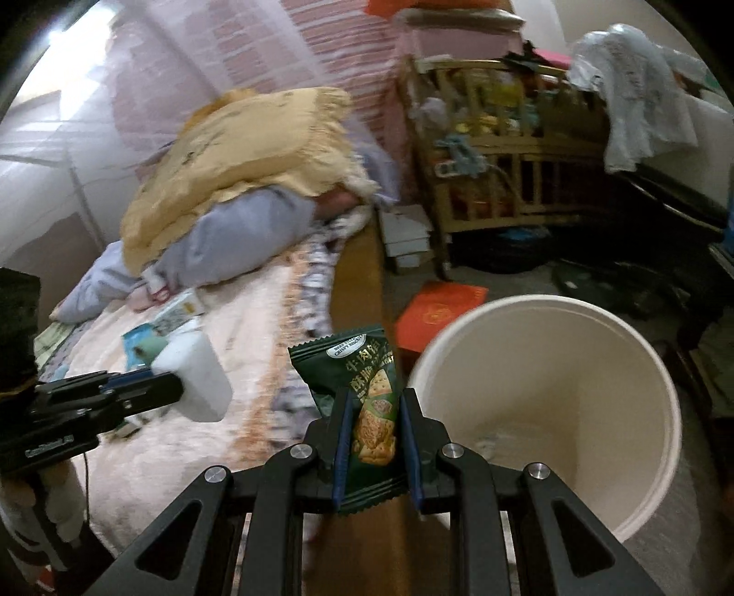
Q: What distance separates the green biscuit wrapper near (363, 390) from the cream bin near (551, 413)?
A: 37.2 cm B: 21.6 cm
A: A
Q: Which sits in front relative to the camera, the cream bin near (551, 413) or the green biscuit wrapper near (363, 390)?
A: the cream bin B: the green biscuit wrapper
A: B
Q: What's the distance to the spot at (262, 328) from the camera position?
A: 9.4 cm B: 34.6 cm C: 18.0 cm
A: B
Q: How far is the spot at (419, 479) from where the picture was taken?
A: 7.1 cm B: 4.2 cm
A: A
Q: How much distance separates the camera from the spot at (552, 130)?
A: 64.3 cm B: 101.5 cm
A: A
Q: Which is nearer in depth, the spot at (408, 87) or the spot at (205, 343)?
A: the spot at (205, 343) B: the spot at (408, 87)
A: A
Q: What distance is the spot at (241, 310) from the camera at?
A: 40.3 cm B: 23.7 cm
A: A
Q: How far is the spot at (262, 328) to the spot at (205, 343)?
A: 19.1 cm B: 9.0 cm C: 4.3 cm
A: A
